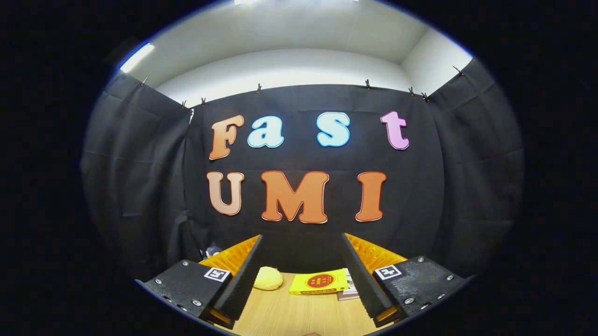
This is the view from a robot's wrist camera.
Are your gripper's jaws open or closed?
Open

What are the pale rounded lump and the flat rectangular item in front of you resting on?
A wooden table

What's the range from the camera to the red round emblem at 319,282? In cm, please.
53.5

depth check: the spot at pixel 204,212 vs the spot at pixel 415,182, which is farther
spot at pixel 204,212

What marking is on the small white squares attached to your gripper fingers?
Each white square has a black tag-like pattern on it.

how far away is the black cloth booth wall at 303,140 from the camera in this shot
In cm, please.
86.4

